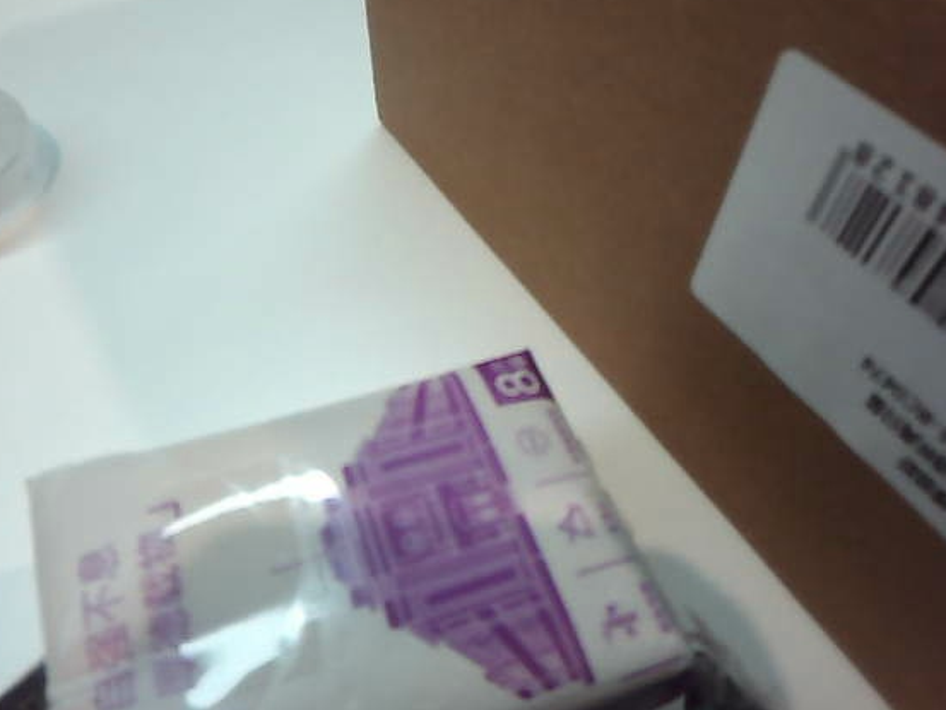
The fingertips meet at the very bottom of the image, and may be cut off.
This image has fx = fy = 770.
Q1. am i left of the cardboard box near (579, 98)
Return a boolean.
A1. true

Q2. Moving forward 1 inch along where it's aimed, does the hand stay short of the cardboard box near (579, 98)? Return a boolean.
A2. true

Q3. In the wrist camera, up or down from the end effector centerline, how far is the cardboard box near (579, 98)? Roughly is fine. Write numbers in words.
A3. two inches up

